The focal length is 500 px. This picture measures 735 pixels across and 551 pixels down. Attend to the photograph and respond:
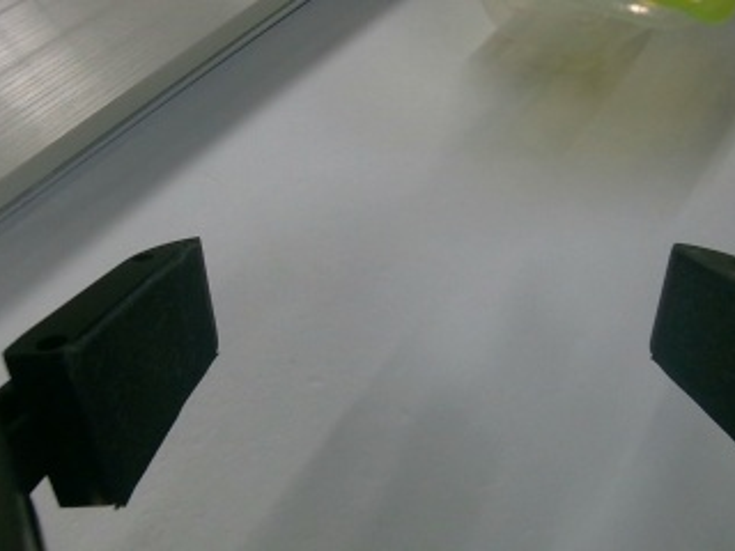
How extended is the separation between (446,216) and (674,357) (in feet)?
0.33

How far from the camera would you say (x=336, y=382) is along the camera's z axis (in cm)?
14.7

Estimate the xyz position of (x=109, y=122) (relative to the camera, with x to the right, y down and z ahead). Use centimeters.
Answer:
(-10.8, -6.4, 21.4)

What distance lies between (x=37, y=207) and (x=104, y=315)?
0.16 meters

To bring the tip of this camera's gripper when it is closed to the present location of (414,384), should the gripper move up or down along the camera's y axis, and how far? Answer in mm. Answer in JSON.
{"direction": "down", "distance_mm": 25}

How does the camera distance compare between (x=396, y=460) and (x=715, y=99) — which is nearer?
(x=396, y=460)

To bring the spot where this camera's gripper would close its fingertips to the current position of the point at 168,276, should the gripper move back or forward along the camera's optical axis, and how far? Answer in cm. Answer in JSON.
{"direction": "back", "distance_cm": 2.6}

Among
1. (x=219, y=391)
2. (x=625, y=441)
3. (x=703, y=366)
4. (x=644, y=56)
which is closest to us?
(x=703, y=366)

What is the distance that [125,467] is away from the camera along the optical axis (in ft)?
0.25

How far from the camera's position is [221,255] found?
17.9 centimetres

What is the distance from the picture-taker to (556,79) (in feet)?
0.67

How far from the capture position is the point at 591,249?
160 millimetres

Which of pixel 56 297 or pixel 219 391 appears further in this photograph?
pixel 56 297

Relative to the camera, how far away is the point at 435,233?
0.17 metres

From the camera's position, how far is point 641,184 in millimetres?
171

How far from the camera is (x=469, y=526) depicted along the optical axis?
0.12m

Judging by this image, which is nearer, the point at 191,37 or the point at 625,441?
the point at 625,441

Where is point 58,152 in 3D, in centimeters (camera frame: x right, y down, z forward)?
(-12.3, -4.9, 20.5)

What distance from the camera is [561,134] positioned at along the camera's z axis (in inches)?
7.45

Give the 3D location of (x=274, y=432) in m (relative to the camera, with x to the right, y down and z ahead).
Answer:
(-0.026, 0.044, 0.141)

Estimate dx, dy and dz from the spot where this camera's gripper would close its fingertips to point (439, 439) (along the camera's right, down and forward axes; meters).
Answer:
(0.002, 0.038, 0.022)

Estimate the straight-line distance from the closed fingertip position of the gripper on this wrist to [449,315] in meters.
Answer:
0.04

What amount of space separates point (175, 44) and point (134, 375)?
0.651 feet

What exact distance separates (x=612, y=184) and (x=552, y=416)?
0.09 m

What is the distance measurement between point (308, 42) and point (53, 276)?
0.15 m

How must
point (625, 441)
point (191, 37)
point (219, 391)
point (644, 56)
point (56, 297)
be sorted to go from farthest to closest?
point (191, 37) → point (644, 56) → point (56, 297) → point (219, 391) → point (625, 441)

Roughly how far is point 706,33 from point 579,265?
0.14 metres
